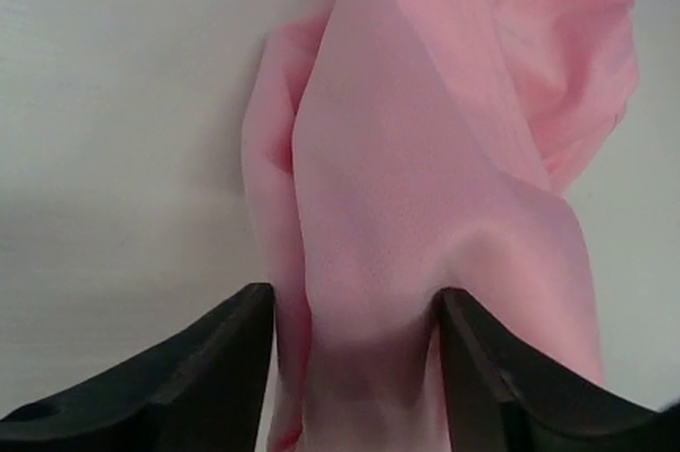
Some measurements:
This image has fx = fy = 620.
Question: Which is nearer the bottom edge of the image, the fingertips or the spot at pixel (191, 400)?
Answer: The spot at pixel (191, 400).

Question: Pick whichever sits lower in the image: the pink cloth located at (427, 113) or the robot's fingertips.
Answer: The robot's fingertips.

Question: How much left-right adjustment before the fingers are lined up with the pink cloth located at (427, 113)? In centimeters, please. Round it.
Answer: Right: 2 cm.

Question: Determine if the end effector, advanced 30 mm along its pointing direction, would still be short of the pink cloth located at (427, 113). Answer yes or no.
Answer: Yes.

